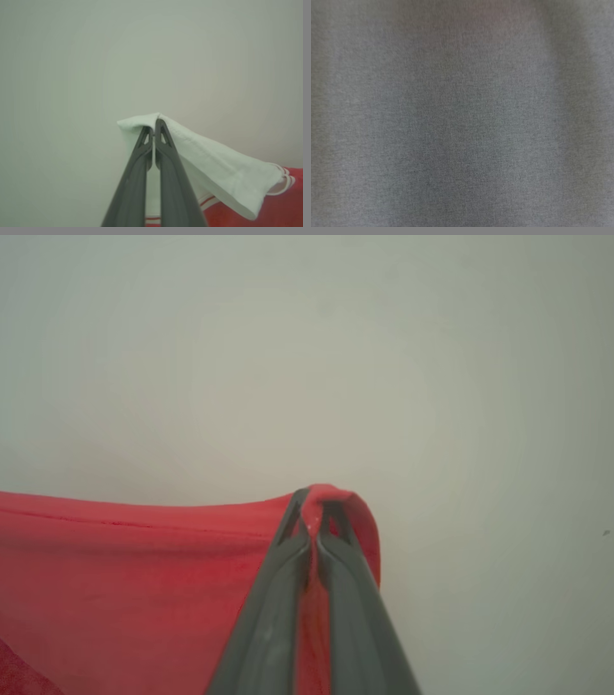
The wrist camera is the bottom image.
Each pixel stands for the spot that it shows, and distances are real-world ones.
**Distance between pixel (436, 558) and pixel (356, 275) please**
I get 30.0 centimeters.

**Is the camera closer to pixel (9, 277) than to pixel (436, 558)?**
no

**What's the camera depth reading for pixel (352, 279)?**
Roughly 30.7 centimeters.

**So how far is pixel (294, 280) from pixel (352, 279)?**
That's roughly 5.7 centimeters.

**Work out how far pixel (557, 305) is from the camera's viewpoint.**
Somewhere near 26.8 centimeters.

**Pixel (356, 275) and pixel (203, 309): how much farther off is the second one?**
Around 4.6 centimeters deeper.

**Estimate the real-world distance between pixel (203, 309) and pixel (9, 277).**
Straight line: 26.8 centimeters.

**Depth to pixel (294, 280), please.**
The camera is 32.1 centimeters from pixel (294, 280).

